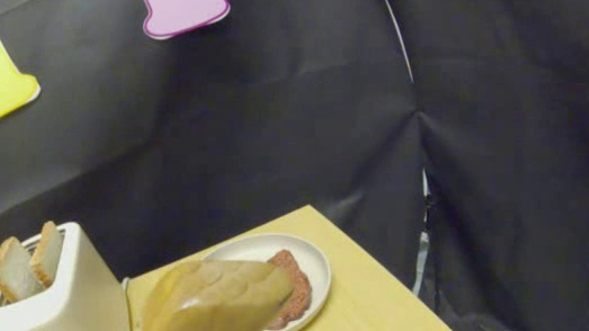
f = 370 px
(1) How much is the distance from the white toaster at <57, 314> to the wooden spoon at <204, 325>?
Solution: 28.5 cm or so.
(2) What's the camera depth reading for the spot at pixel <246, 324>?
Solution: 7.8 cm or so.
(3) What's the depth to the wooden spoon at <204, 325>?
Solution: 7.5 cm from the camera.
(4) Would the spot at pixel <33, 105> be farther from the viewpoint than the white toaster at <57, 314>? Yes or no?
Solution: Yes
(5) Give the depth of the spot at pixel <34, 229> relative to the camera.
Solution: Somewhere near 51.7 cm.
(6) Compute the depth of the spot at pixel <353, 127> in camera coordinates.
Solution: Looks like 80.5 cm.
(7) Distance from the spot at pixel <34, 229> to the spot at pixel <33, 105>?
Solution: I'd say 26.2 cm.
